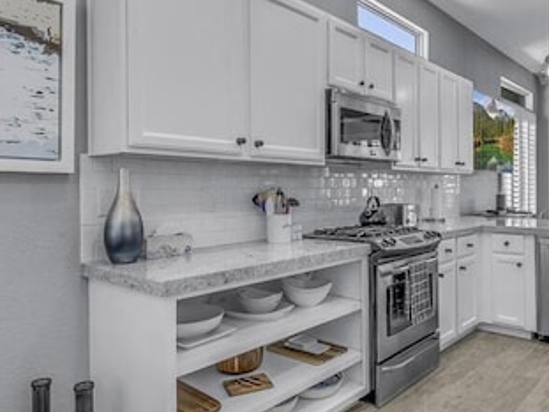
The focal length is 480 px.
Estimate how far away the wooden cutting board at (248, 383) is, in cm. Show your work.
Edges: (224, 390), (271, 379)
Actual span ~ 22.3 cm
Span in the image = sqrt((271 - 224)**2 + (390 - 379)**2) = 48 px
Distance from the camera = focal length * actual span / span in the image = 480 * 22.3 / 48 = 223.0 cm
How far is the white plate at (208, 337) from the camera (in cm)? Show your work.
Edges: (177, 347), (235, 326)
Actual span ~ 25.3 cm
Span in the image = sqrt((235 - 177)**2 + (347 - 326)**2) = 62 px
Distance from the camera = focal length * actual span / span in the image = 480 * 25.3 / 62 = 195.9 cm
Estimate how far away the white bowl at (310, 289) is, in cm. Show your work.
Edges: (282, 288), (332, 288)
Actual span ~ 25.3 cm
Span in the image = 332 - 282 = 50 px
Distance from the camera = focal length * actual span / span in the image = 480 * 25.3 / 50 = 242.9 cm
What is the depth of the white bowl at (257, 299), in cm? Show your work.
Edges: (237, 301), (282, 297)
Actual span ~ 21.2 cm
Span in the image = sqrt((282 - 237)**2 + (301 - 297)**2) = 45 px
Distance from the camera = focal length * actual span / span in the image = 480 * 21.2 / 45 = 226.1 cm
